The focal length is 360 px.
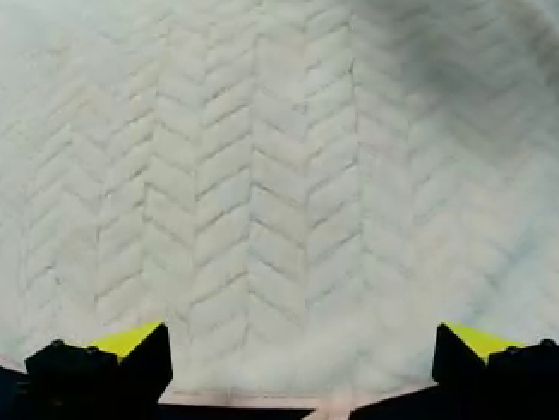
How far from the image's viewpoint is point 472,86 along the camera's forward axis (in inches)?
6.84

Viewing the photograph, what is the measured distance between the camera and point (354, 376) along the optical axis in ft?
0.478

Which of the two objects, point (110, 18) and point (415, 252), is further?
point (110, 18)

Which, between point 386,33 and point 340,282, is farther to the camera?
point 386,33

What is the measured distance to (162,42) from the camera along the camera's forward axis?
18.3 centimetres

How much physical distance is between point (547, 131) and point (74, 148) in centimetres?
26.8

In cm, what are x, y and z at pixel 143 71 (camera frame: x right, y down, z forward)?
(-7.6, -7.5, 18.0)

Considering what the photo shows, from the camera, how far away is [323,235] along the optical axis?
161 mm

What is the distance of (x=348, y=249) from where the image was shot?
0.159 meters

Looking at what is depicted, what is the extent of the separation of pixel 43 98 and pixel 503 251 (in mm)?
269

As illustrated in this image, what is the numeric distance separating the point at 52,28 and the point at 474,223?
0.930 ft

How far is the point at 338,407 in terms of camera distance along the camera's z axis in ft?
0.467

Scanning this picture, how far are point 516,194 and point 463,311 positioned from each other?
68 millimetres

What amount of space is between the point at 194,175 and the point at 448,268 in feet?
0.416

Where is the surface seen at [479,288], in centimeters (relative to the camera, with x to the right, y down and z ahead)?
(9.5, 3.9, 15.2)

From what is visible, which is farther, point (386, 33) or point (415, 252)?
point (386, 33)

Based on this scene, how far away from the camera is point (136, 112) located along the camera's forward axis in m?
0.175

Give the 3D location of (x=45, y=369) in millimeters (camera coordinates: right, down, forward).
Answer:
(-56, 38, 67)

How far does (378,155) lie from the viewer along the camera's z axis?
0.168 metres

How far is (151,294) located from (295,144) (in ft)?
0.318

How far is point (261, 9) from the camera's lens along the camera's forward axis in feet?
0.607
